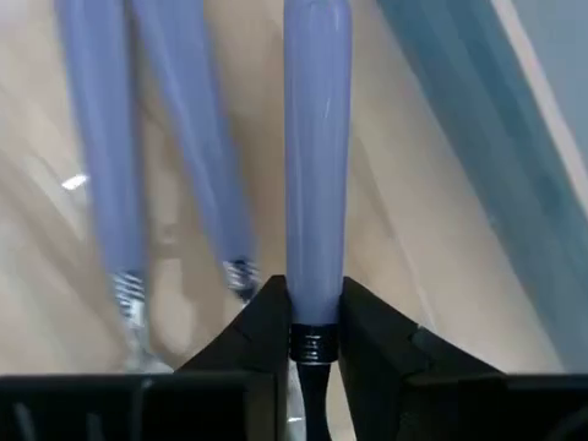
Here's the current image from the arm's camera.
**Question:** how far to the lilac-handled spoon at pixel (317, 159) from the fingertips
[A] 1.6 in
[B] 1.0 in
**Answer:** A

